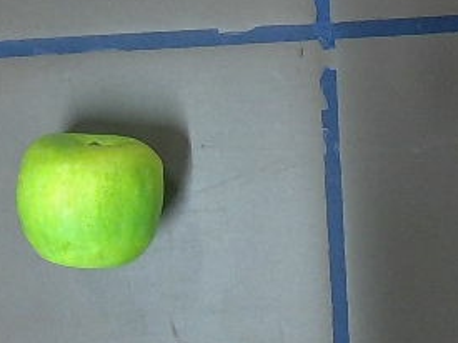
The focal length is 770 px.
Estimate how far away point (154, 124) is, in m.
0.47
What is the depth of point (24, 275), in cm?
48.5
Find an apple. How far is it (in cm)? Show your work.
Location: (87, 188)
Edges: (17, 200), (162, 200)
Size in the image = 162 - 17 = 145 px
Actual size ~ 7.5 cm
Distance = focal length * actual size / size in the image = 770 * 7.5 / 145 = 39.8 cm
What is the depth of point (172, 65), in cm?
46.1
